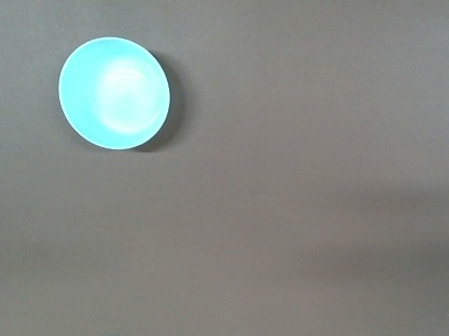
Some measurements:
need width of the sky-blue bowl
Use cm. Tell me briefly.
Around 11.7 cm across.
